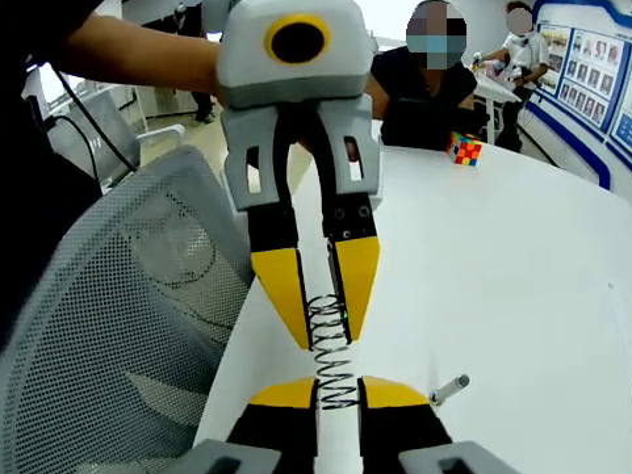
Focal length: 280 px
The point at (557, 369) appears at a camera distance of 202 mm.
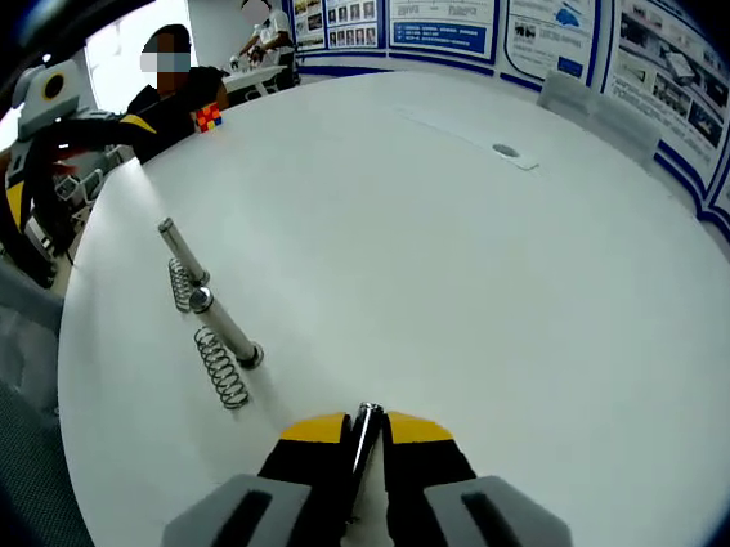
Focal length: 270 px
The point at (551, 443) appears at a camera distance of 96 mm.
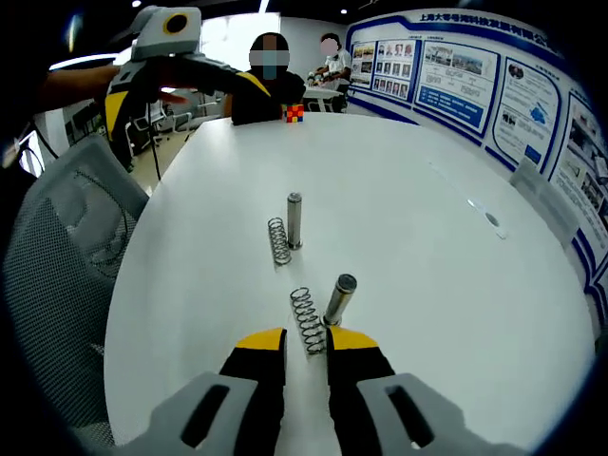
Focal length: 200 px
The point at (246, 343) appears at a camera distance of 88 mm.
